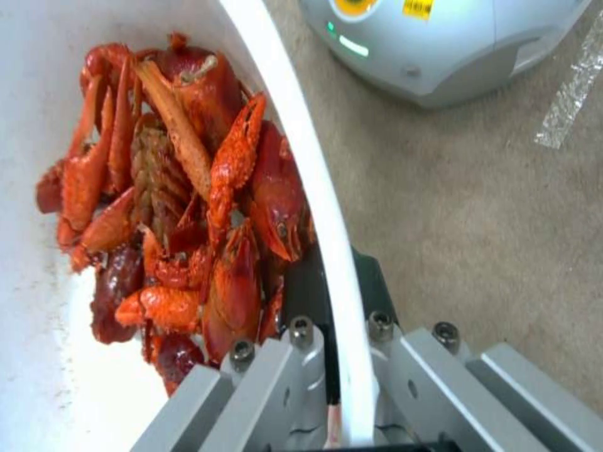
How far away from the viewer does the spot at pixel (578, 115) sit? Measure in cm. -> 55.6 cm
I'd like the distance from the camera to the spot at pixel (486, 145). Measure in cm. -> 61.7 cm
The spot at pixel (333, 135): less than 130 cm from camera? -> yes
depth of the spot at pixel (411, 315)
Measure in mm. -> 690 mm
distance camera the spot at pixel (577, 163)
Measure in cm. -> 55.8 cm
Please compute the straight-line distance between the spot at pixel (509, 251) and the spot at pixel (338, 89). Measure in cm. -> 45.3 cm
